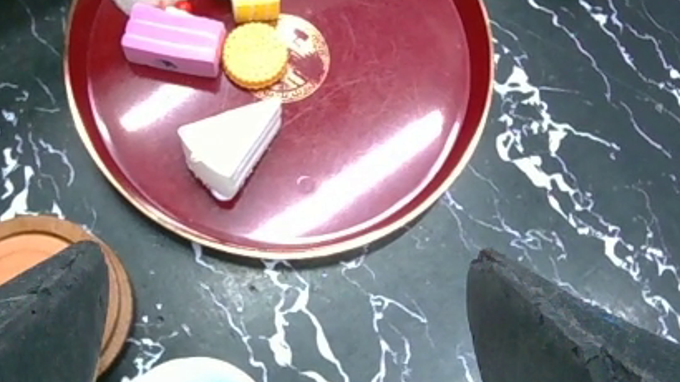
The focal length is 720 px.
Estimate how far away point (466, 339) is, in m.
0.479
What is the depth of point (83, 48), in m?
0.512
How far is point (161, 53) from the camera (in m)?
0.491
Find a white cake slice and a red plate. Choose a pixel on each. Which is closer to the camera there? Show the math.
White cake slice: at (228, 140), depth: about 46.0 cm
Red plate: at (383, 88), depth: about 52.3 cm
Compare the depths: 46.0 < 52.3
Closer: white cake slice
